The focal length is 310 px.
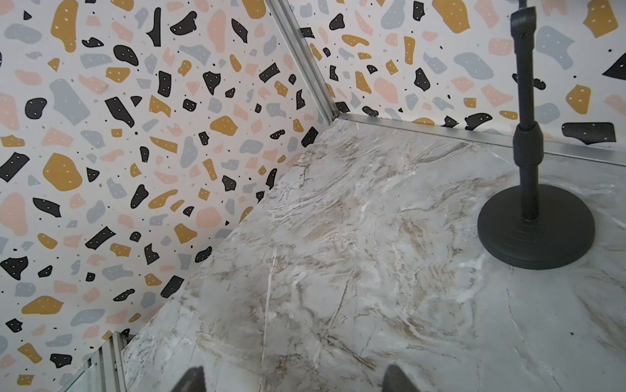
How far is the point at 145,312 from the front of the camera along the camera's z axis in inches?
27.51

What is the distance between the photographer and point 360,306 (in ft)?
1.45

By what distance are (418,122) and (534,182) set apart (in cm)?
34.1

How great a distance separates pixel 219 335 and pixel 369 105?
0.56 meters

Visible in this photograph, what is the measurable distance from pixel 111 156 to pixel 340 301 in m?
0.51

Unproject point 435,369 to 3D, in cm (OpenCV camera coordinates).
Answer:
(13.7, 18.3, 35.1)

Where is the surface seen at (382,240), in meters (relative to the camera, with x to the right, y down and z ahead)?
(0.109, 0.066, 0.496)

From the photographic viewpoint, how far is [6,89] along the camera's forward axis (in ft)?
1.57

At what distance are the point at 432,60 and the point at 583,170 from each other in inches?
10.45

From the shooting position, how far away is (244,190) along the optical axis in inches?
30.49

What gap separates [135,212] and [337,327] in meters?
0.48

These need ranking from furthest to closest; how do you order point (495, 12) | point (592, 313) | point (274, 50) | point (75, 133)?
1. point (274, 50)
2. point (75, 133)
3. point (495, 12)
4. point (592, 313)

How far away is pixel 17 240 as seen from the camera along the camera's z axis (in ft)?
1.74

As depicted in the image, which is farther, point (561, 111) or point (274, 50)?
point (274, 50)

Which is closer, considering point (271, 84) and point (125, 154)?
point (125, 154)

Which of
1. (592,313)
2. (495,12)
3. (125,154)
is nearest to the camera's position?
(592,313)

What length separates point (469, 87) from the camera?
1.752 ft

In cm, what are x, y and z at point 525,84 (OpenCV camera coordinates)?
(18.3, -9.0, 28.3)

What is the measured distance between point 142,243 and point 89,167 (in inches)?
7.18

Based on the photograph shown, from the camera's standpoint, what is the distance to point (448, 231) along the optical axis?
45.6cm

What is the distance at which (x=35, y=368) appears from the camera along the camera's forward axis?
59.3 centimetres

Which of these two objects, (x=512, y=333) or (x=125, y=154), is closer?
(x=512, y=333)

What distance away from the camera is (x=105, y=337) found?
26.05 inches
